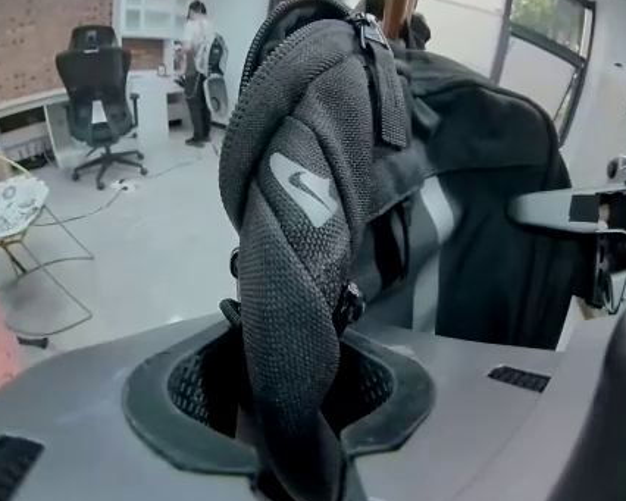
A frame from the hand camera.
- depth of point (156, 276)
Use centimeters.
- Estimated at 91.5 cm.
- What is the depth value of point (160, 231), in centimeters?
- Estimated at 111.2 cm.
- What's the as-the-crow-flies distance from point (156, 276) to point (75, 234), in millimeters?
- Best guess: 669 mm.
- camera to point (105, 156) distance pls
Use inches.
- It's roughly 49.3 in from the lens.
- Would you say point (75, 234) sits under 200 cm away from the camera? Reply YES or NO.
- YES.
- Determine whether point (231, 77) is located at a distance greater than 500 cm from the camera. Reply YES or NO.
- NO.
